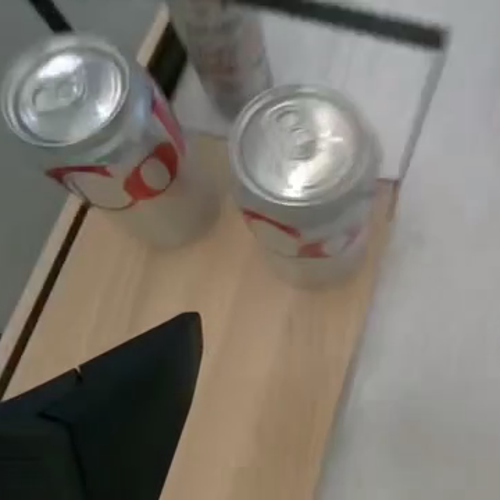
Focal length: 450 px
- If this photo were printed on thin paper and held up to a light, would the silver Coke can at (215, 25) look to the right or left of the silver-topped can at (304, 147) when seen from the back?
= right
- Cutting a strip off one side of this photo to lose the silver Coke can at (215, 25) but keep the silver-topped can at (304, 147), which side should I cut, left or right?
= left
